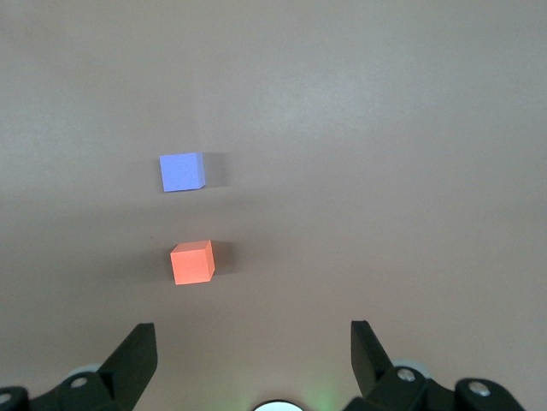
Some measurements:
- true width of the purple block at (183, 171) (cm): 7
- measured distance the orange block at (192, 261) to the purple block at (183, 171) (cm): 16
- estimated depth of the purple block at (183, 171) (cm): 55
